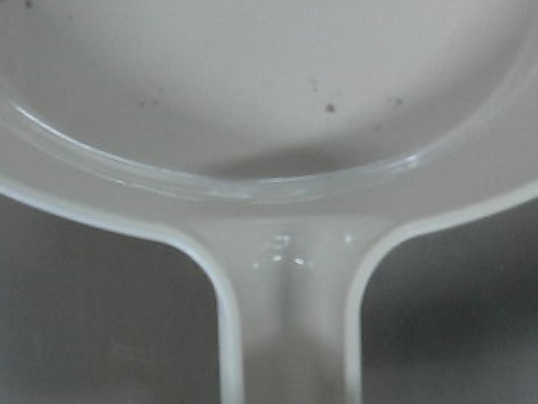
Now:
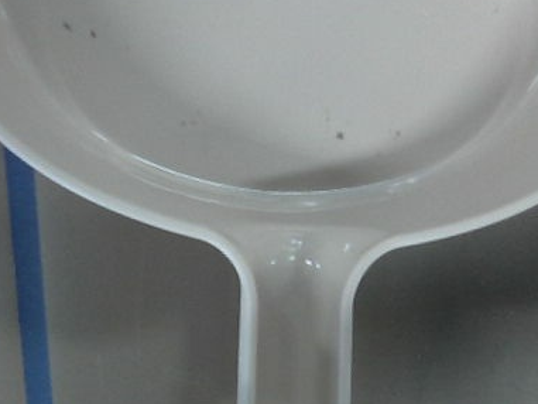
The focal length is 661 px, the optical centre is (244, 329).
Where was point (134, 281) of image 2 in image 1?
[75, 250]
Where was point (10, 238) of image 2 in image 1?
out of view
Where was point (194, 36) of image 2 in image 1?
out of view
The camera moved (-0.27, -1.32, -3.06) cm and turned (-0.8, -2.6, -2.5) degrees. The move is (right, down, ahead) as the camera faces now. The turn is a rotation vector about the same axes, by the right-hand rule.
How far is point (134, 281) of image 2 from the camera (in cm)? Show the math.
In image 1: (75, 250)
Lens distortion: small
With the camera's turn undone = (75, 250) rotated by (0.8, 2.6, 2.5) degrees = (110, 235)
Parallax in y = 235 - 281 = -46 px
Pixels from centre = 235 - 329 = -94 px
Depth = (focal length · move down - pixels from centre · move ahead) / parallax = (661 · (-1.32) - (-94) · (-3.06)) / (-46) = (-872.52 - 287.64) / (-46) = -1160.16 / (-46) = 25.2 cm
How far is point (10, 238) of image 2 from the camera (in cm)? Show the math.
In image 1: out of view, so can't triangulate
Depth by eye ≈ 24.1 cm
